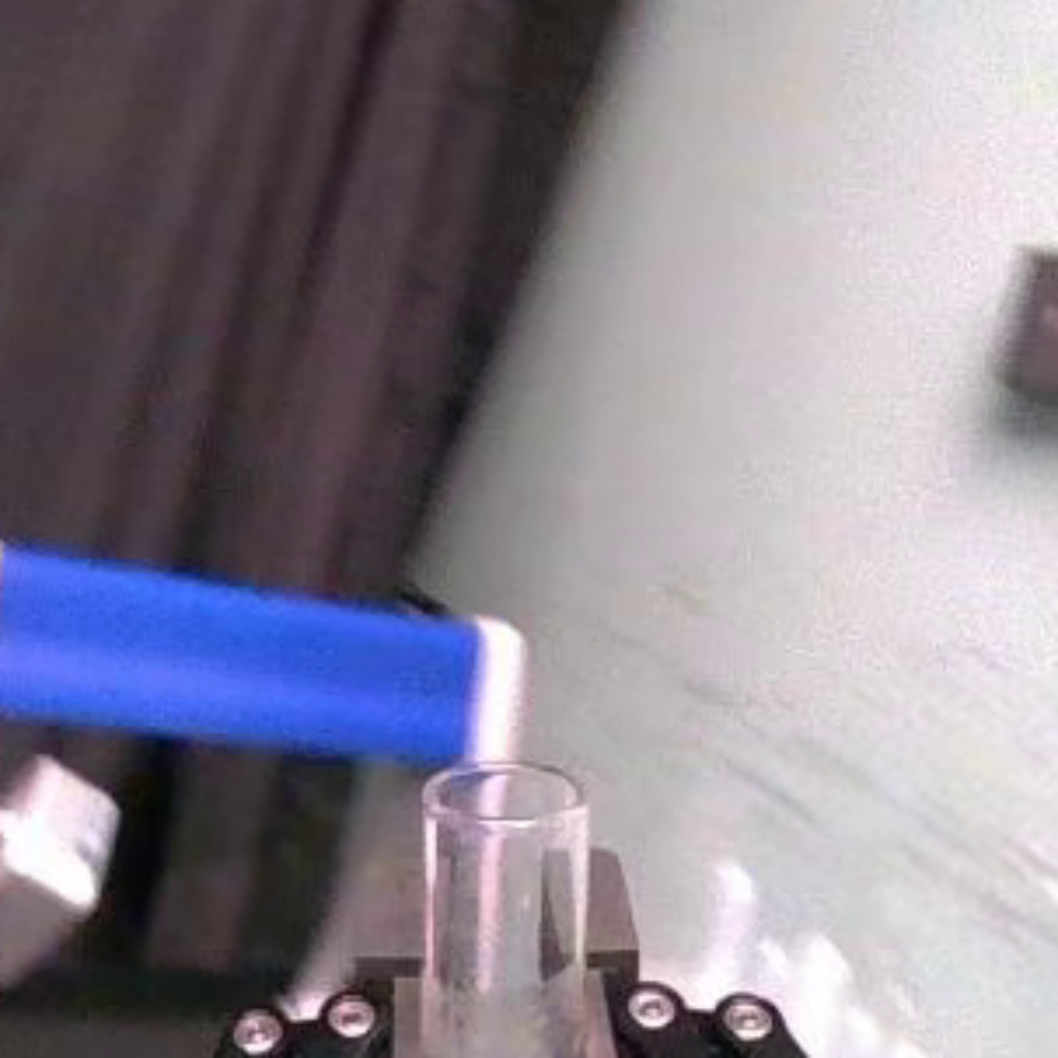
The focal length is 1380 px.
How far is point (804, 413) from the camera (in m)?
1.069
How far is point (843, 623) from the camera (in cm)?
99.0
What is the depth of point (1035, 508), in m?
0.867
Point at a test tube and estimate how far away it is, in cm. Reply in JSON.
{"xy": [522, 982], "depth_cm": 14.3}
